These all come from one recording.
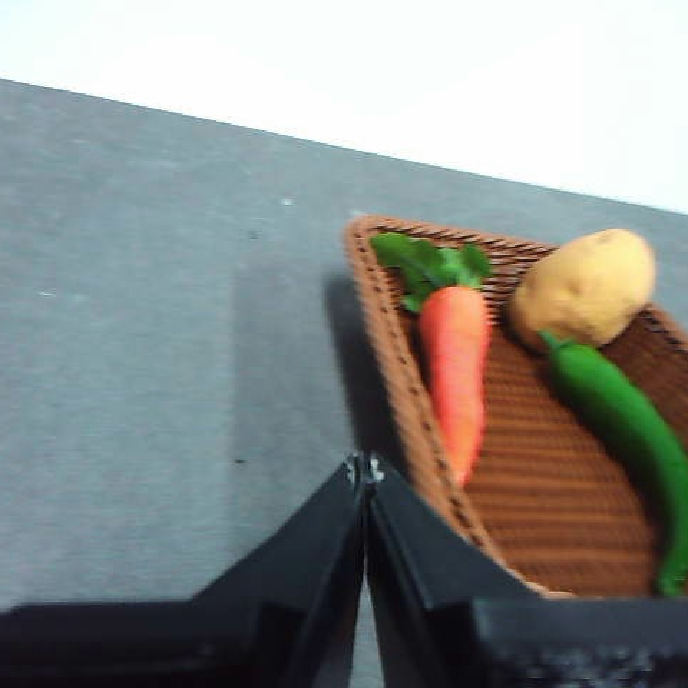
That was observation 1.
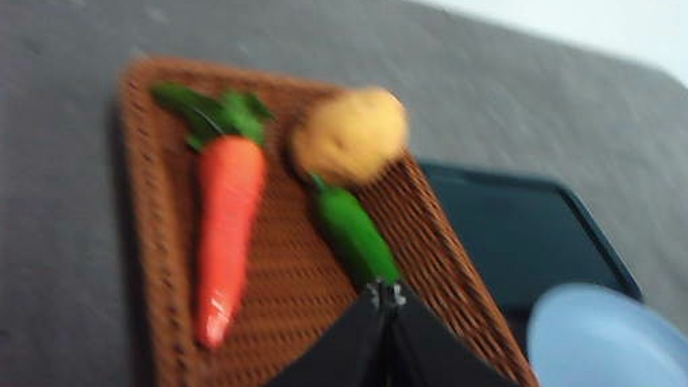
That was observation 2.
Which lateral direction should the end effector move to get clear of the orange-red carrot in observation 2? right
